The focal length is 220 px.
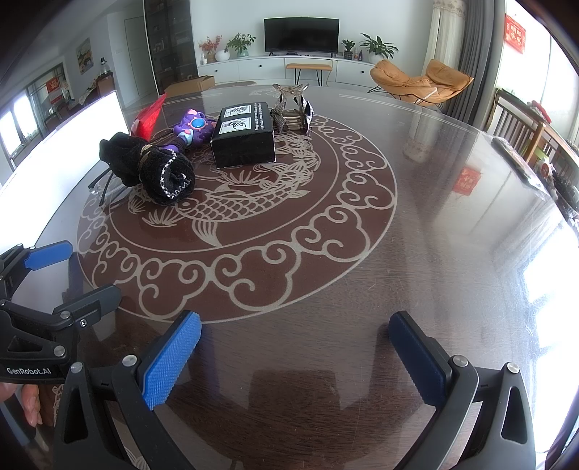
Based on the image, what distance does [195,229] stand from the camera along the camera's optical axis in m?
0.152

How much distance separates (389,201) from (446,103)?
266.2 cm

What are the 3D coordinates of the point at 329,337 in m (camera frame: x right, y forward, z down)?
(0.019, 0.108, 0.046)

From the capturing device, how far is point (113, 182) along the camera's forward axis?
0.658 ft

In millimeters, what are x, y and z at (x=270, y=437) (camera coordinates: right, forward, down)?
(-11, 77, 90)

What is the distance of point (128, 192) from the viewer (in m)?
0.186

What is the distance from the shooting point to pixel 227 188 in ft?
0.585

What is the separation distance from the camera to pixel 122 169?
5.38 inches

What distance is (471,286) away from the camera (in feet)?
0.399

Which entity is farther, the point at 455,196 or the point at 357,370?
the point at 455,196

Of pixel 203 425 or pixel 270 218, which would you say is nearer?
pixel 203 425

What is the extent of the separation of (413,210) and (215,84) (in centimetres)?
311.3

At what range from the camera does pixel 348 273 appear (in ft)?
0.429

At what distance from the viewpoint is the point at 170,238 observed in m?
0.147

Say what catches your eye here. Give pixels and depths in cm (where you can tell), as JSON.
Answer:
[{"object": "purple toy", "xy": [192, 128], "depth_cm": 21.0}, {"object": "black box", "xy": [244, 136], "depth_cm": 17.3}, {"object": "red snack packet", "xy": [148, 118], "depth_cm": 15.4}, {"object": "glass-topped table", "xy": [434, 217]}, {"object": "glass holder", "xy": [293, 109]}]

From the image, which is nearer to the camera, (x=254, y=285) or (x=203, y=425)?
(x=203, y=425)

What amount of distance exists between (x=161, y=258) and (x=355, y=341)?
136 millimetres

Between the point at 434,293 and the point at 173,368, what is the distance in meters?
0.150
